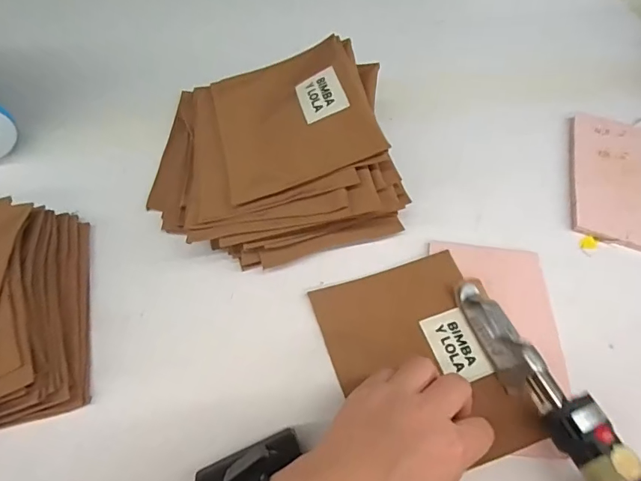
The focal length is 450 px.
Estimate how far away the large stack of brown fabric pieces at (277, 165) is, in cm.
42.5
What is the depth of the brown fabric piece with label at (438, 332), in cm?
36.6
